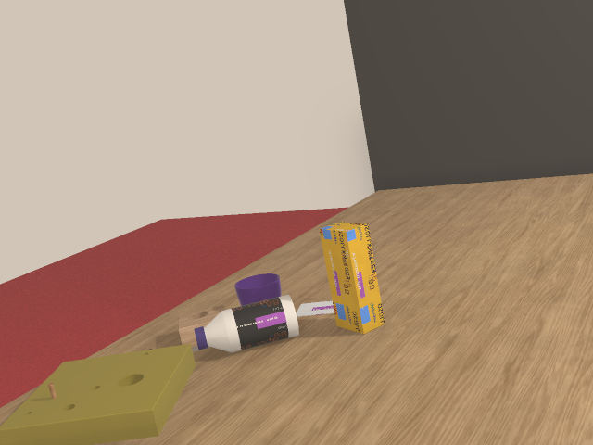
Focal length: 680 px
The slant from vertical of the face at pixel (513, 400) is 90 deg.
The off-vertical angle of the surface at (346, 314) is 0 deg.
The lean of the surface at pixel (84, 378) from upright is 90 deg.
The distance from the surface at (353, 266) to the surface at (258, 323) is 14.9 cm.
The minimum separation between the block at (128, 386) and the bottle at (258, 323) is 0.9 cm.
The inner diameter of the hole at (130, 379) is 3.2 cm.
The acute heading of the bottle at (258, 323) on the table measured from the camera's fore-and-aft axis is 80 deg.
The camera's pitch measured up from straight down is 78 deg.
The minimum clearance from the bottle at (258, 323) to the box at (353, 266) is 5.6 cm.
